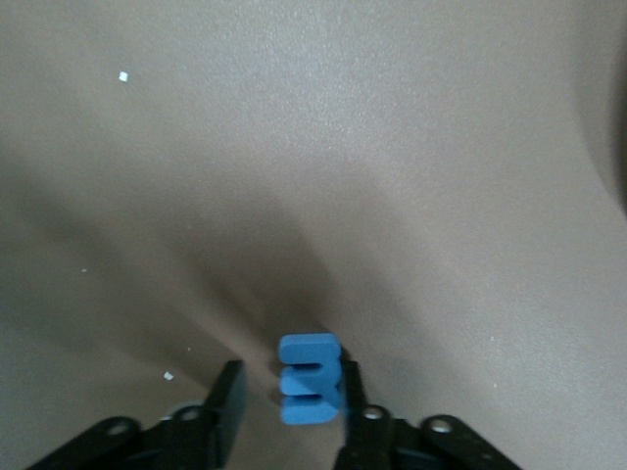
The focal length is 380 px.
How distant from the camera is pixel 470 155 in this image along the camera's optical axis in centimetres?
14.1

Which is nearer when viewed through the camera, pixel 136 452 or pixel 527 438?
pixel 136 452

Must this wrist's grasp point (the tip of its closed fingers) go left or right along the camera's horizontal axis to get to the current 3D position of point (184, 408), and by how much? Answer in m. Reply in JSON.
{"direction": "left", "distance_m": 0.031}

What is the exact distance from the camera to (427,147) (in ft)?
0.457

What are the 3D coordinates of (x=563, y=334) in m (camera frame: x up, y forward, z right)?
(-0.040, 0.159, 0.105)

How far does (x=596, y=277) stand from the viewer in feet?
0.506

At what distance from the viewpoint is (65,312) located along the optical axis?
14.4 centimetres

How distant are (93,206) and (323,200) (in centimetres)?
8.4

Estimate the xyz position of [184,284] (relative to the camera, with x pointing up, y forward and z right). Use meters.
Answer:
(-0.017, 0.145, -0.050)

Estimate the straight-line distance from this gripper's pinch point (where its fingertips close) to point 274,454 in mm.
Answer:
32

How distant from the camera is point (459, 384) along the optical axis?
16.1 centimetres

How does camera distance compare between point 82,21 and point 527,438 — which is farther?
point 527,438

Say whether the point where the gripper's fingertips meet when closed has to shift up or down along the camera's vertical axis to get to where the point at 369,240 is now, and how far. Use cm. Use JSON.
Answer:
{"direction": "up", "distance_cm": 6.2}

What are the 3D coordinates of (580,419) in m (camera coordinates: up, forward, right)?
(-0.081, 0.168, 0.118)

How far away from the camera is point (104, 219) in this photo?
0.453 ft

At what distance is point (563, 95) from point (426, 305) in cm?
9.3

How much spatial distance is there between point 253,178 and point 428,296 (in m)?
0.083

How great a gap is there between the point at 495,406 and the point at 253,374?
0.348 feet

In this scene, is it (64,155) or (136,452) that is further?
(64,155)

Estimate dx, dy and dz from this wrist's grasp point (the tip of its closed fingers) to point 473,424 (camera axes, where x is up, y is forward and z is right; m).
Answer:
(-0.019, 0.002, 0.080)

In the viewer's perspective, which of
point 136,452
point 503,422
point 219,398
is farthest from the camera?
point 503,422

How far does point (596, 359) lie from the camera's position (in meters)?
0.162

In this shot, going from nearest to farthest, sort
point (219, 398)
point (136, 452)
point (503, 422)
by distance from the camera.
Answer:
point (136, 452) < point (219, 398) < point (503, 422)

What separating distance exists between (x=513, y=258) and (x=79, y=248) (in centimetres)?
16.7

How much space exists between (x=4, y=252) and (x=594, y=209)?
0.737 feet

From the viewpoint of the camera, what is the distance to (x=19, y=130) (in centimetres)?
13.0

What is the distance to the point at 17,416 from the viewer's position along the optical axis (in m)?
0.152
